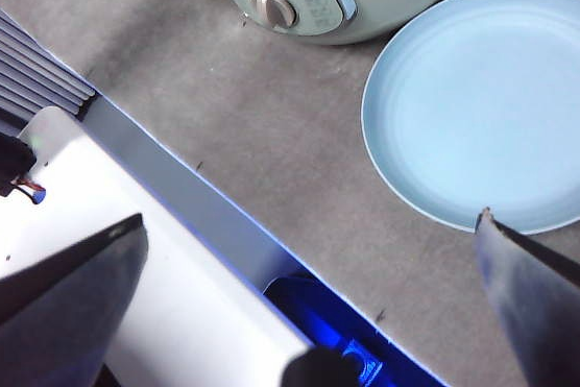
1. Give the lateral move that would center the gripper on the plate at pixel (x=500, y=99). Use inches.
right by 5.7 inches
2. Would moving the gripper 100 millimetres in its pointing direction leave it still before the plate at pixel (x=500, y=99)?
yes
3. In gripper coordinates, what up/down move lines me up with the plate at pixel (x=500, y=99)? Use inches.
down by 1.3 inches
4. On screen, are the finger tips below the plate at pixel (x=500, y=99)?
yes
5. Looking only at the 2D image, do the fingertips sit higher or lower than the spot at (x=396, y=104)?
lower
